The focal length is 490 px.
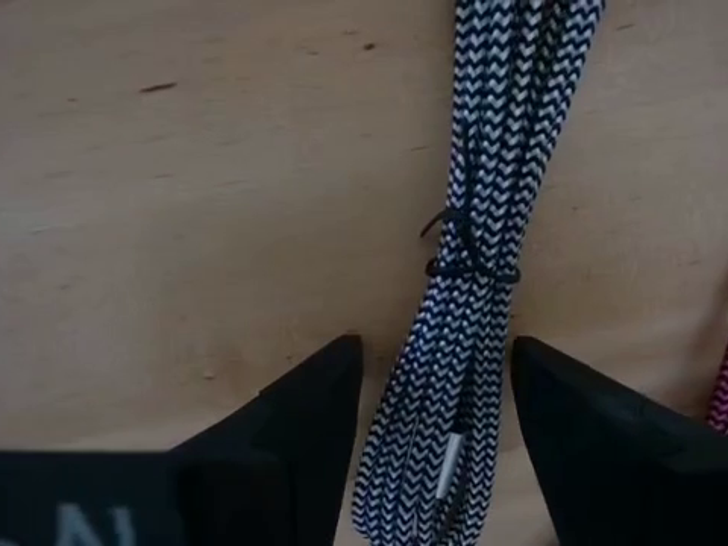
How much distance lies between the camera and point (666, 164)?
9.1cm

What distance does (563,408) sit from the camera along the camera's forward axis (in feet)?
0.258

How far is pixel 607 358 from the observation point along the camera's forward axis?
0.334 feet

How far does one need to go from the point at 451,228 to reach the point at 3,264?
0.086m

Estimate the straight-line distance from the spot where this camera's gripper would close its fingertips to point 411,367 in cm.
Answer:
1.5

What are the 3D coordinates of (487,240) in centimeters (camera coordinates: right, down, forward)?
(2.3, -0.6, 8.8)

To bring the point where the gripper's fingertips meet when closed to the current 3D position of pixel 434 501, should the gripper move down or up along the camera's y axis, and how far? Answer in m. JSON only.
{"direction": "down", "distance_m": 0.029}

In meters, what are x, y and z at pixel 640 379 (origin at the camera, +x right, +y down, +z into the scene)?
(0.061, 0.024, 0.103)

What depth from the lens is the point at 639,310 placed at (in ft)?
0.324

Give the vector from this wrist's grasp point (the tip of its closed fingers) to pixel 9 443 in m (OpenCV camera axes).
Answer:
(-0.093, 0.016, 0.000)

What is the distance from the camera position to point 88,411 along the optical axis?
0.349 ft

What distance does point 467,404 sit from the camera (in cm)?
9.9

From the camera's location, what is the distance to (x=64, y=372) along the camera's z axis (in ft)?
0.342

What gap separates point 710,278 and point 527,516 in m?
0.068

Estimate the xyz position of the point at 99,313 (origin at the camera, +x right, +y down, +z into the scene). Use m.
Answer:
(-0.052, 0.008, 0.101)

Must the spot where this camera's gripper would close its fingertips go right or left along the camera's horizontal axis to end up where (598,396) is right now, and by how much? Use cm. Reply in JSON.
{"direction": "right", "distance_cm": 1.8}

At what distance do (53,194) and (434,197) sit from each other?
71mm

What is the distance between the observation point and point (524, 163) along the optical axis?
0.280 feet

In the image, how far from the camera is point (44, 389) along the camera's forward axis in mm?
105

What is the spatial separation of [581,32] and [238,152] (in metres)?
0.063

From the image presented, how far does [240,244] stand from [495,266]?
0.049 m

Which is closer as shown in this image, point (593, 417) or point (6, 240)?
point (593, 417)

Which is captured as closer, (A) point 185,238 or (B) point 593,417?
(B) point 593,417

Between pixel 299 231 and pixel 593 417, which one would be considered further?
pixel 299 231

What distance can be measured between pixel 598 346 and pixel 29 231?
116mm
